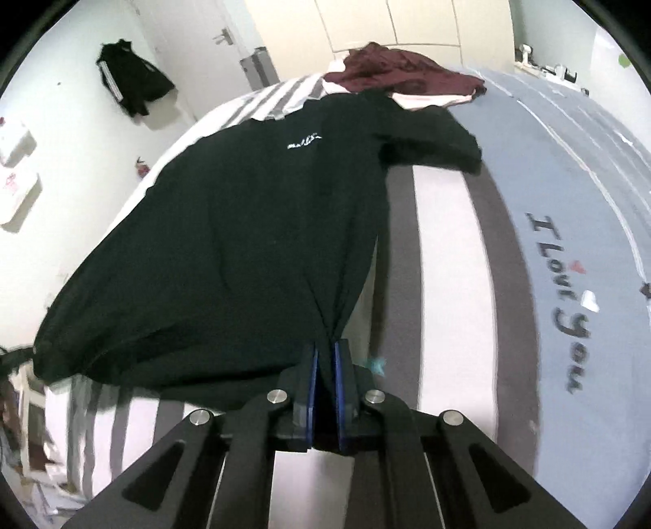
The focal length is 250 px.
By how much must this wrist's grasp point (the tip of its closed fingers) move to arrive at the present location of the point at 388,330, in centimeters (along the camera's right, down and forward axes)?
(5.0, 0.2, 6.5)

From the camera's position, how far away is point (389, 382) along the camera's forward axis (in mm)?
173

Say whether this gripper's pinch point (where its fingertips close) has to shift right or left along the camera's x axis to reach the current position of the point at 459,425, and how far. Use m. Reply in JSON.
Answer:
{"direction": "right", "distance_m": 0.039}

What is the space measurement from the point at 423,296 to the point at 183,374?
0.685ft

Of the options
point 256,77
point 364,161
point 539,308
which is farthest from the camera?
point 256,77

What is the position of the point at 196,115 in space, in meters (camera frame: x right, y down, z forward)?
(-1.337, -1.730, 1.924)

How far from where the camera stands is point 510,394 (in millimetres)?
137

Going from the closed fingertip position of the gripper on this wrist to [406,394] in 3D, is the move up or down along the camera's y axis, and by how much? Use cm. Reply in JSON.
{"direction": "down", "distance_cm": 4.5}

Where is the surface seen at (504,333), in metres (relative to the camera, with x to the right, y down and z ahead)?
(0.146, 0.041, 0.164)

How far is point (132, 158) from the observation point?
149.6cm

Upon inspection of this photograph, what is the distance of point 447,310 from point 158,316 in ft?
0.835

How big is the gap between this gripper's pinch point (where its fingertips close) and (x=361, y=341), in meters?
0.073

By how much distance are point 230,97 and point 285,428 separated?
2628 mm

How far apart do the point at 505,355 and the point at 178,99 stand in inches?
117.71

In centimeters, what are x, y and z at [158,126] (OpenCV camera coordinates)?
(-157.4, -147.2, 162.6)

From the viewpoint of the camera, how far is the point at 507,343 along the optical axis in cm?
15.9

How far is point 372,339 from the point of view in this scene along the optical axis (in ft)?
0.638

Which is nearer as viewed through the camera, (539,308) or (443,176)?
(539,308)

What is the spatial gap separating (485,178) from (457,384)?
10.42 inches

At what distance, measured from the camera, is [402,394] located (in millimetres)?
166

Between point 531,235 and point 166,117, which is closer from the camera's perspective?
point 531,235

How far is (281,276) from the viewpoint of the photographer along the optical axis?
0.596 ft

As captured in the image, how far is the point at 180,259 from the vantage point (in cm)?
22.1

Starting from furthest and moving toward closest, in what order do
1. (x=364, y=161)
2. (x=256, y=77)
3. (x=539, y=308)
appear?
(x=256, y=77)
(x=364, y=161)
(x=539, y=308)

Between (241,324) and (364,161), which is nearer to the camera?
(241,324)

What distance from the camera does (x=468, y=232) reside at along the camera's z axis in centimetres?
22.6

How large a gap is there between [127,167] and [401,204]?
2.330 metres
